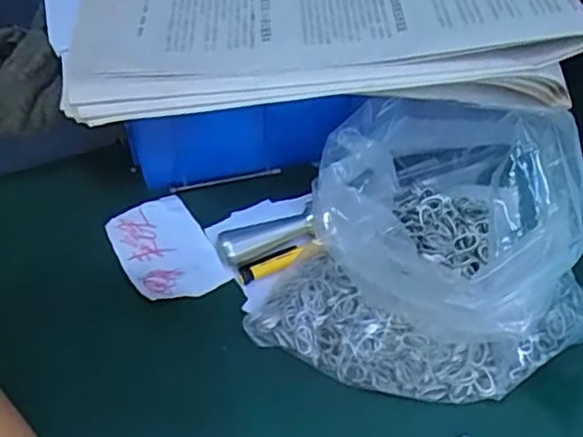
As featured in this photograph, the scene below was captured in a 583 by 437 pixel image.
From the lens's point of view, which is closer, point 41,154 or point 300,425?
point 300,425

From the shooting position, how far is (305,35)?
353mm

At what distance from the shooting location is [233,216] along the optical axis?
0.411 m

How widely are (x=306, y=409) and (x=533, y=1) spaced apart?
252 mm

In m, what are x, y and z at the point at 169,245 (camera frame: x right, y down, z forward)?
(-0.075, 0.016, 0.400)

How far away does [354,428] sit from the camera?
336 millimetres

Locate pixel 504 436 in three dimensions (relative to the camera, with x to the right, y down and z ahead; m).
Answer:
(0.111, 0.113, 0.332)

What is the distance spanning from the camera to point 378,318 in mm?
347

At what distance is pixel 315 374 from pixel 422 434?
0.064 metres

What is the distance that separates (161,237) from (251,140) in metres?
0.085

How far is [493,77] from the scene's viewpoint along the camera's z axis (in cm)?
34.2

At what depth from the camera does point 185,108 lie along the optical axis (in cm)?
34.1

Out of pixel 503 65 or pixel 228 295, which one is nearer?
pixel 503 65

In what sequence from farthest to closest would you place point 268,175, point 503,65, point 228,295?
point 268,175 → point 228,295 → point 503,65

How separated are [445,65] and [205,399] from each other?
219 mm

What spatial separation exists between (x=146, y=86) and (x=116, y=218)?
10.4cm

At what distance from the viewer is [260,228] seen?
0.393 metres

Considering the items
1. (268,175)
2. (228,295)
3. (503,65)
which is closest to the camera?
(503,65)

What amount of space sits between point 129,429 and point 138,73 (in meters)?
0.187

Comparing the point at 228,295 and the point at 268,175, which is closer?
the point at 228,295

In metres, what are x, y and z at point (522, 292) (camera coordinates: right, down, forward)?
(0.105, 0.034, 0.290)

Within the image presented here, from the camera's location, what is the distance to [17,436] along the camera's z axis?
27.8 centimetres

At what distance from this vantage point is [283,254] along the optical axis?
0.392 metres
